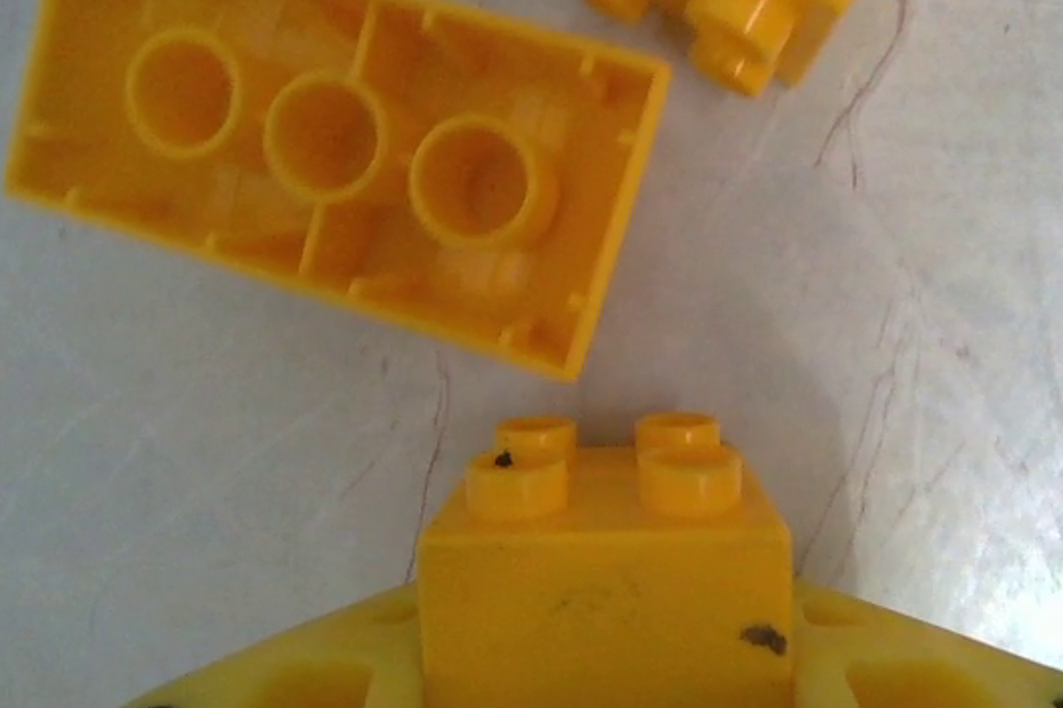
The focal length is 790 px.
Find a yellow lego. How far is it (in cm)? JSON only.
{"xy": [422, 161], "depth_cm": 7.6}
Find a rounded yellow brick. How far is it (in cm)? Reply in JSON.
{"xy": [510, 486], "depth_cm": 6.9}
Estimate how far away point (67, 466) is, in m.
0.108
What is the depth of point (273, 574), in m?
0.106
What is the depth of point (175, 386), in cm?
10.5
